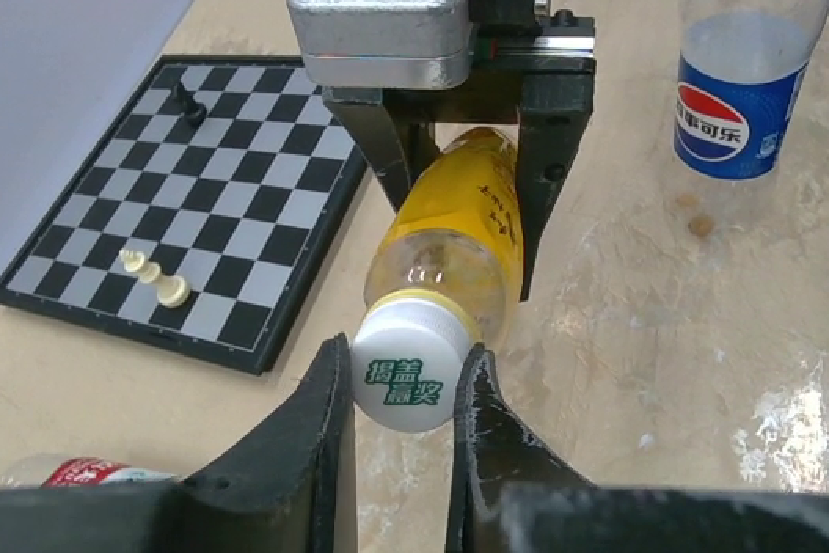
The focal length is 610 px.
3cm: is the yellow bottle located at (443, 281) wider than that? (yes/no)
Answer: Yes
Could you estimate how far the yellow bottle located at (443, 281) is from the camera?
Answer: 0.166m
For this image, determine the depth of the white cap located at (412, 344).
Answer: 0.140m
